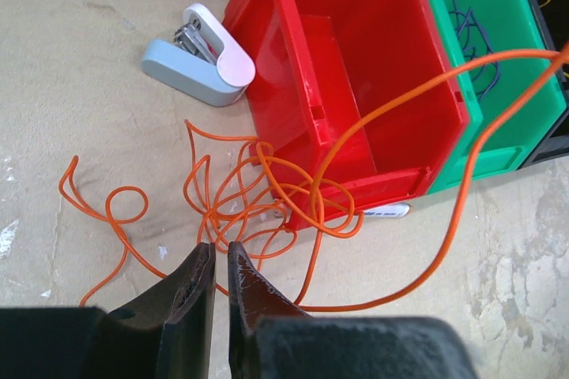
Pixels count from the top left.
Can you tell whether the stapler is broader than 4.5 centimeters? Answer yes or no.
yes
Calculate the distance from the stapler at <202, 65> to the red bin at <341, 53>.
13.9 centimeters
Can you tell how far the stapler is from the camera?
21.2 centimeters
